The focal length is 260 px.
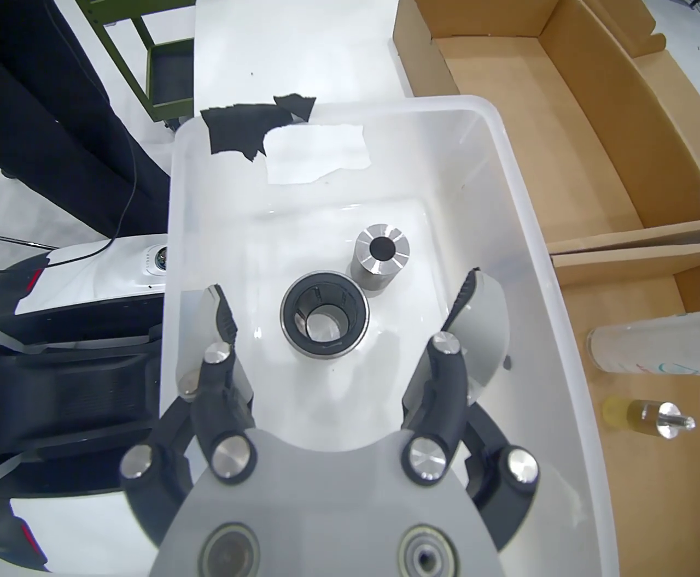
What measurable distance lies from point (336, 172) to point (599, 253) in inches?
7.56

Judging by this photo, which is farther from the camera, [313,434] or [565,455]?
[313,434]

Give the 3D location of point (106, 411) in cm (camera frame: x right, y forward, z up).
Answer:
(-42.0, 46.0, -24.0)

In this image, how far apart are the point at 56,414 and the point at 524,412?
0.688 metres

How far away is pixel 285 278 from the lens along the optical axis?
0.227 meters

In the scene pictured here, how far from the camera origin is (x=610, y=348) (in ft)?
0.609

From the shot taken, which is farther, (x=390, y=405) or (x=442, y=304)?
(x=442, y=304)

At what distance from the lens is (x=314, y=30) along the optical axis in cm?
31.5

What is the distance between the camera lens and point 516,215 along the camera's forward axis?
0.137 meters

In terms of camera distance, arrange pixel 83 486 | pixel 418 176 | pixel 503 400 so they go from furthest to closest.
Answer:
1. pixel 83 486
2. pixel 418 176
3. pixel 503 400

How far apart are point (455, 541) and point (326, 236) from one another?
0.214m

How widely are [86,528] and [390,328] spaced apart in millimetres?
566

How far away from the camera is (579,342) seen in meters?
0.208

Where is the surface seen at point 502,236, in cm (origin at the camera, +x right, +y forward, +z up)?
(9.8, 15.2, 2.6)

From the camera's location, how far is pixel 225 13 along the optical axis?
32.8 cm

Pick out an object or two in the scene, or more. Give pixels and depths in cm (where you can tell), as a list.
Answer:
- white paper label (317,152): 18.2 cm
- clear rectangular plastic bin (521,192)
- silver slotted metal collet (382,258): 18.3 cm

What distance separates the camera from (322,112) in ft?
0.506

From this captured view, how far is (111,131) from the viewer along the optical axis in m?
0.555
